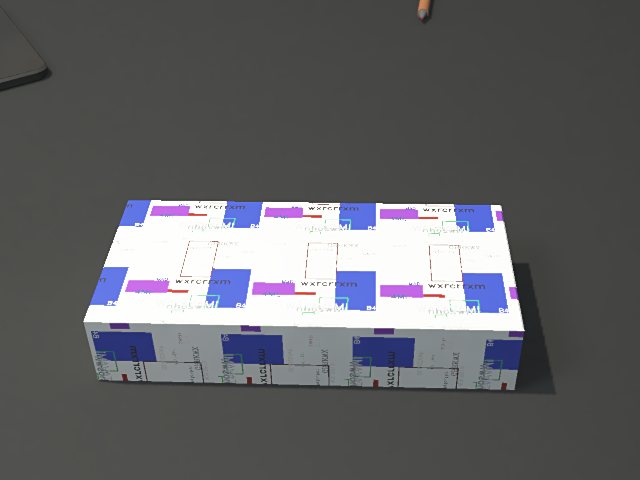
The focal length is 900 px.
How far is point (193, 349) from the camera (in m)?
0.373
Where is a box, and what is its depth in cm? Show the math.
Position in the image: (308, 295)
Endpoints: (96, 287), (517, 297)
Size in pixels = sqrt((517 - 96)^2 + (297 - 287)^2) = 421 px
Real size: about 17.7 cm
Distance = focal length * real size / size in pixels = 900 * 17.7 / 421 = 37.8 cm
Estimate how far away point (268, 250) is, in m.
0.399
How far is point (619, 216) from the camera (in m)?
0.473
